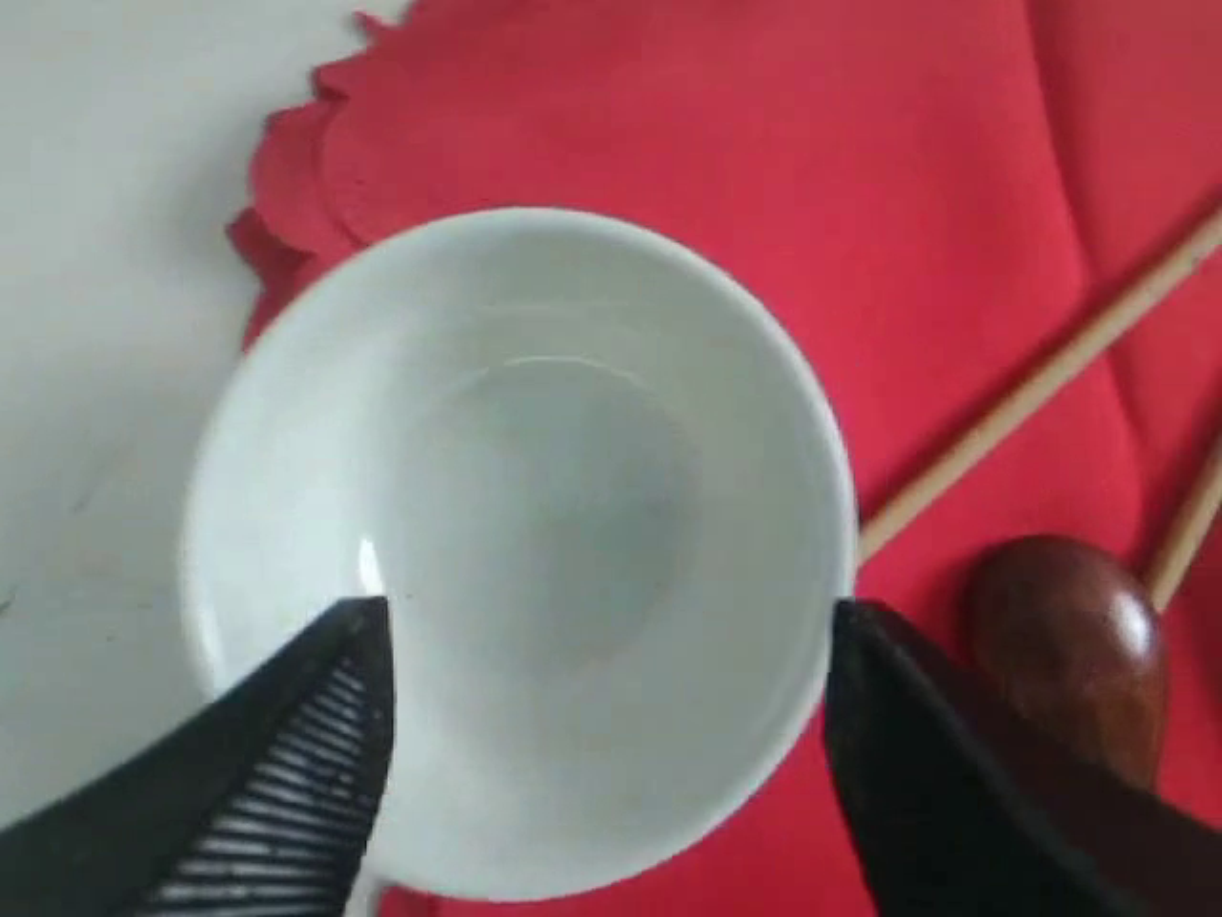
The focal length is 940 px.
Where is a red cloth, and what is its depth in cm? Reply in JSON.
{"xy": [764, 191], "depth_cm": 23.2}
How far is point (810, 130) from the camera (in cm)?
23.1
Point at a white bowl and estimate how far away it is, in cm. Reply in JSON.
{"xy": [518, 497], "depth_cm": 22.9}
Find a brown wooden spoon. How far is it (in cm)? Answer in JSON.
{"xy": [1070, 652], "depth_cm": 20.8}
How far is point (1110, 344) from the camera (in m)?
0.225
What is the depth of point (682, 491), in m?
0.226
